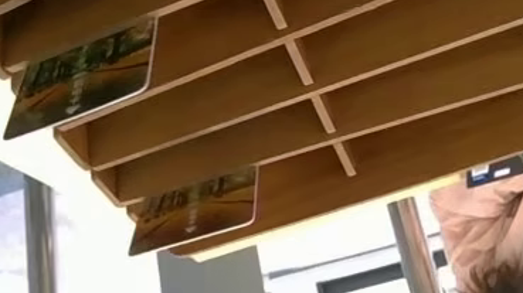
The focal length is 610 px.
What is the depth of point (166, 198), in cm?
27.6
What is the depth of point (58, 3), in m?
0.23
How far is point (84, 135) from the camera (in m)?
0.27
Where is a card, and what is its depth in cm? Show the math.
Position in the image: (204, 210)
Edge pixels: (135, 230), (256, 193)
Span in the image = √((256 - 135)² + (230 - 193)²) = 127 px
Actual span ≈ 5.7 cm
Depth = focal length · actual span / span in the image = 610 · 5.7 / 127 = 27.4 cm
